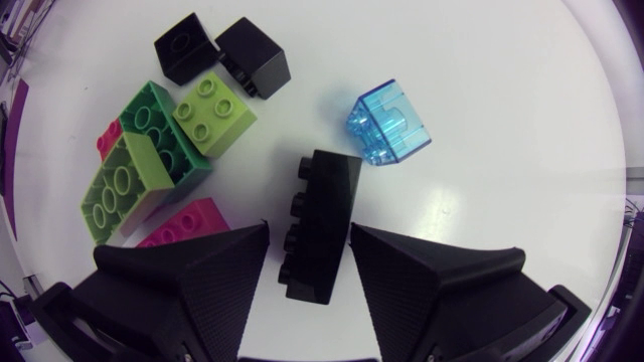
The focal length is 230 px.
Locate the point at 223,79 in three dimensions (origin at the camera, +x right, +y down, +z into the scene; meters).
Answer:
(-0.052, -0.052, 0.119)

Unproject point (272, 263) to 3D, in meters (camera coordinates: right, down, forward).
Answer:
(-0.023, 0.052, 0.116)

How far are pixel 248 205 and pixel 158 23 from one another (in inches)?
6.33

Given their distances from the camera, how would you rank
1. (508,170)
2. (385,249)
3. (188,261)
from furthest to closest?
1. (508,170)
2. (385,249)
3. (188,261)

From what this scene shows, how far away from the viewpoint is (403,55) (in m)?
0.119

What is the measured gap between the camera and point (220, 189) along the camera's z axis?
11.8 cm

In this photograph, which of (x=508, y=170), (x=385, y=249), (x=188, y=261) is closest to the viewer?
(x=188, y=261)

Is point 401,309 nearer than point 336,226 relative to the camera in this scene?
Yes

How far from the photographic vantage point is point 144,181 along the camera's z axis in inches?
2.87

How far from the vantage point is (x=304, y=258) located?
0.121 metres

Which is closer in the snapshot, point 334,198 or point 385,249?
point 385,249

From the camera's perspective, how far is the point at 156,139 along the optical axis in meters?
0.103

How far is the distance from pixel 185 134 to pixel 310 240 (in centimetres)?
8.7

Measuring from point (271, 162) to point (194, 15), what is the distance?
10.0 cm

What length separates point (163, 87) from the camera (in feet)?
0.367

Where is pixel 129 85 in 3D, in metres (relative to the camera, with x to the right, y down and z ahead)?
(-0.137, -0.062, 0.121)

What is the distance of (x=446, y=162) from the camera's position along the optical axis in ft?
0.382

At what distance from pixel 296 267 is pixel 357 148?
0.074m

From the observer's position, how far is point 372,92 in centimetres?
8.7

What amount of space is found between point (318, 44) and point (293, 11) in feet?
0.105

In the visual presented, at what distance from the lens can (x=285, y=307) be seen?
0.378 ft

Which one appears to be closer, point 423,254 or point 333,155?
point 423,254
